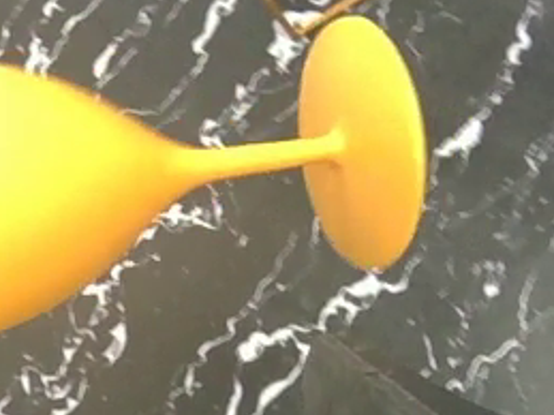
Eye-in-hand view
> Which is closest to the camera between the spot at (x=129, y=351) and the spot at (x=71, y=150)?
1) the spot at (x=129, y=351) 2) the spot at (x=71, y=150)
2)
> Tell me the distance between the camera and the spot at (x=486, y=13).
1) 204 cm 2) 56 cm 3) 107 cm
2)
> Tell me the distance between the camera and the spot at (x=129, y=386).
1) 56 cm 2) 15 cm 3) 29 cm 4) 109 cm
1)
> Guess how far the spot at (x=249, y=127) is from the lens.
1) 86 cm 2) 59 cm 3) 188 cm 4) 128 cm
2)
> Depth of the spot at (x=155, y=403) from the viewer?
1) 36 cm 2) 55 cm
2)
> At what distance from the camera does the spot at (x=137, y=90) appear?
1) 62 cm 2) 40 cm 3) 25 cm
1)
